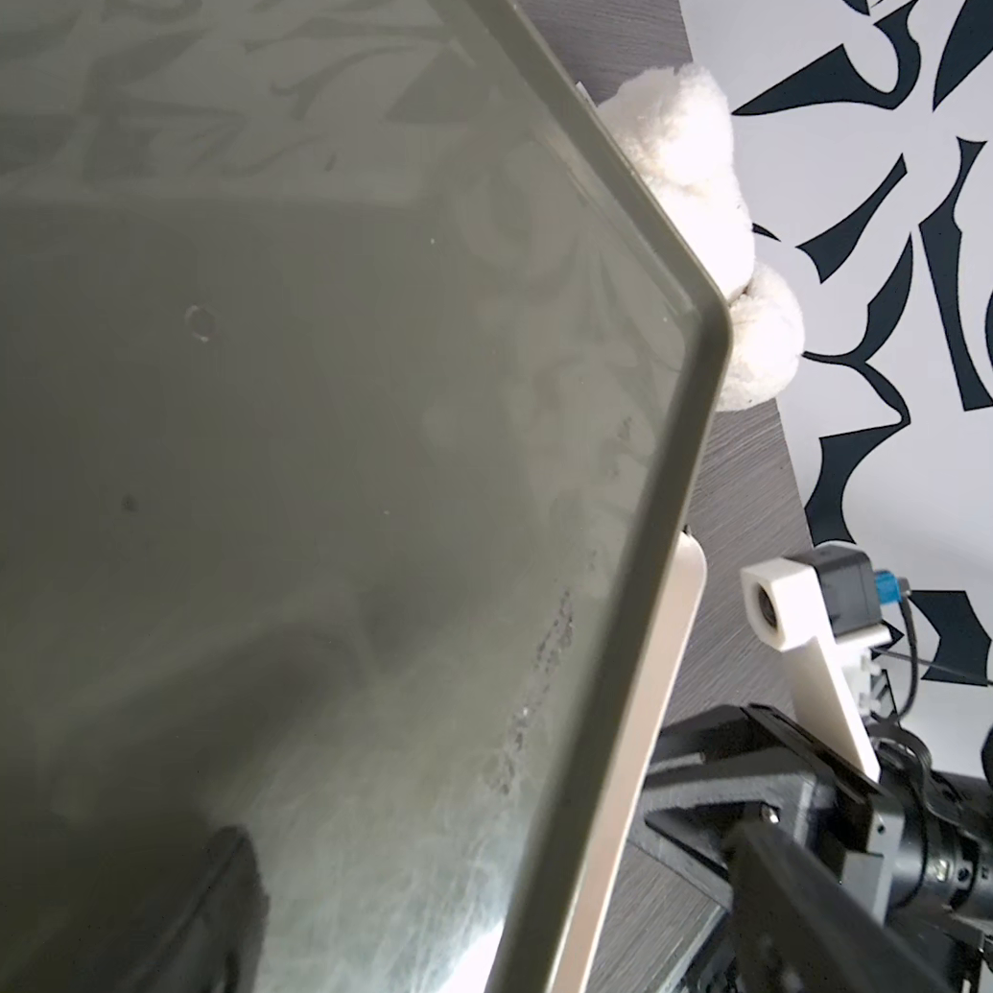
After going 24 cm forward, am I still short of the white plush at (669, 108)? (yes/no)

yes

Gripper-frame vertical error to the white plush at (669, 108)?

It's 11.0 cm up in the gripper's frame.

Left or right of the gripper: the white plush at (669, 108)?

Right, no doubt.

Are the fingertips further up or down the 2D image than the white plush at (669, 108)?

The fingertips are further down in the 2D image.

